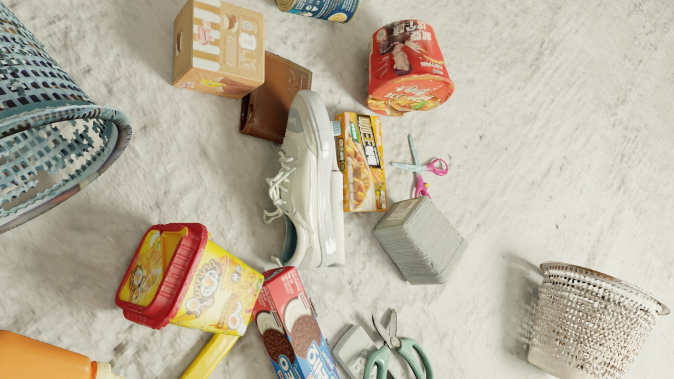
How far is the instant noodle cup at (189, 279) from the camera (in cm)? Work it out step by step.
Edges: (121, 281), (263, 281)
Real size across the line of sight ≈ 16.2 cm
Size in pixels = 263 − 121 = 142 px
Focal length ≈ 480 px
Depth = focal length × real size ÷ size in pixels = 480 × 16.2 ÷ 142 = 54.8 cm
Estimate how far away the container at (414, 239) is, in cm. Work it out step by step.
Edges: (390, 207), (450, 276)
Real size across the line of sight ≈ 14.4 cm
Size in pixels = √((450 − 390)² + (276 − 207)²) = 91 px
Depth = focal length × real size ÷ size in pixels = 480 × 14.4 ÷ 91 = 76.0 cm
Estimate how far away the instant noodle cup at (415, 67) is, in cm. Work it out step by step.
Edges: (401, 20), (401, 115)
Real size across the line of sight ≈ 15.2 cm
Size in pixels = 115 − 20 = 95 px
Depth = focal length × real size ÷ size in pixels = 480 × 15.2 ÷ 95 = 76.8 cm
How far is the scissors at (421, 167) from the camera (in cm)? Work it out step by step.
Edges: (407, 138), (448, 169)
Real size across the line of sight ≈ 9.0 cm
Size in pixels = √((448 − 407)² + (169 − 138)²) = 51 px
Depth = focal length × real size ÷ size in pixels = 480 × 9.0 ÷ 51 = 84.7 cm
